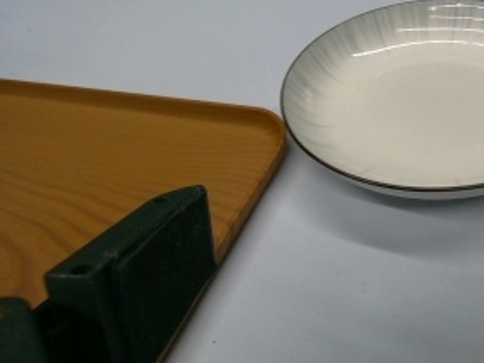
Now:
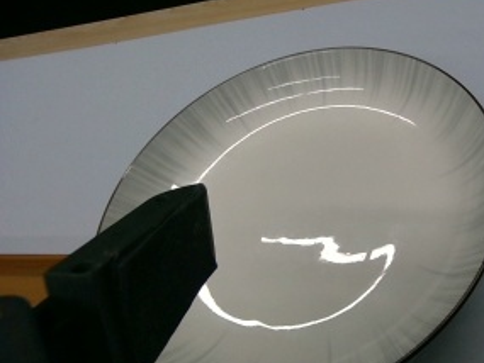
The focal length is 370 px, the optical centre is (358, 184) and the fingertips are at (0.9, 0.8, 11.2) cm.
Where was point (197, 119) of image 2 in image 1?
[352, 33]
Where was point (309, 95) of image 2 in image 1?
[442, 30]
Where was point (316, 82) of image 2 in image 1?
[449, 20]
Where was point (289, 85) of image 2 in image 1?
[425, 20]
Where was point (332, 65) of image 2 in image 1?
[467, 9]
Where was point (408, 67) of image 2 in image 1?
out of view
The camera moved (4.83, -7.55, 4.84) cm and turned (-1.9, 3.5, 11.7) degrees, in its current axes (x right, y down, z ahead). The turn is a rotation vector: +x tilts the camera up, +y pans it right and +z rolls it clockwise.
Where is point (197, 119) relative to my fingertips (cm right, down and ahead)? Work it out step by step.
In image 1: (352, 33)
Lens distortion: small
Corrected for the turn = (352, 33) rotated by (1.9, -3.5, -11.7) degrees = (297, 24)
Disparity in x = 297 - 197 = 100 px
Pixels from centre = 297 - 358 = -61 px
Depth = (focal length * move right - pixels from centre * move ahead) / disparity = (370 * 4.83 - (-61) * 4.84) / 100 = (1787.1 - (-295.24)) / 100 = 2082.34 / 100 = 20.8 cm
Right of the camera = (x - centre x) * depth / focal length = (197 - 358) * 20.8 / 370 = -9.1 cm
Down from the camera = (y - centre y) * depth / focal length = (119 - 184) * 20.8 / 370 = -3.7 cm
Offset = (right, down, depth) - fingertips = (-9.1, -3.7, 20.8) - (0.9, 0.8, 11.2) = (-10.0, -4.5, 9.6) cm
Between the fingers? no
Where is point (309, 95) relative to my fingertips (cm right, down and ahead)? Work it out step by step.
In image 1: (442, 30)
Lens distortion: small
Corrected for the turn = (442, 30) rotated by (1.9, -3.5, -11.7) degrees = (386, 5)
Disparity in y = 5 - 95 = -90 px
Pixels from centre = 5 - 184 = -179 px
Depth = (focal length * move down - pixels from centre * move ahead) / disparity = (370 * (-7.55) - (-179) * 4.84) / (-90) = (-2793.5 - (-866.36)) / (-90) = -1927.14 / (-90) = 21.4 cm
Right of the camera = (x - centre x) * depth / focal length = (309 - 358) * 21.4 / 370 = -2.8 cm
Down from the camera = (y - centre y) * depth / focal length = (95 - 184) * 21.4 / 370 = -5.1 cm
Offset = (right, down, depth) - fingertips = (-2.8, -5.1, 21.4) - (0.9, 0.8, 11.2) = (-3.7, -5.9, 10.2) cm
Between the fingers? no
